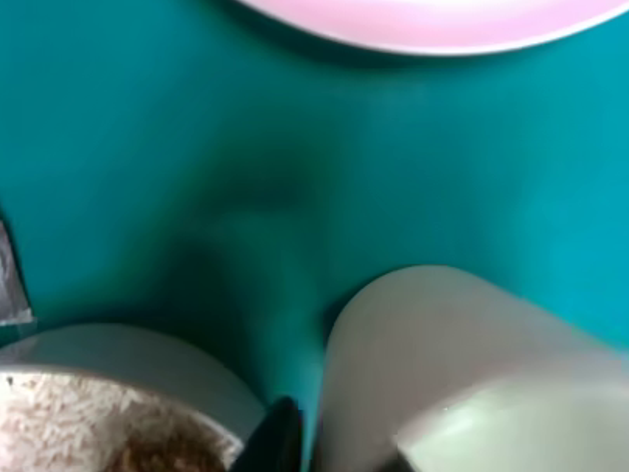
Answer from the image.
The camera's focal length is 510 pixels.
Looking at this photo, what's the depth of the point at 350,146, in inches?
5.5 in.
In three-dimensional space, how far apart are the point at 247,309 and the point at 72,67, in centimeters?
8.1 cm.
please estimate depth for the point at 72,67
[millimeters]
132 mm.
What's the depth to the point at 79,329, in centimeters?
14.4 cm.
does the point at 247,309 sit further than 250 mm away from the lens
No.
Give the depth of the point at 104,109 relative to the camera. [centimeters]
13.5 cm.
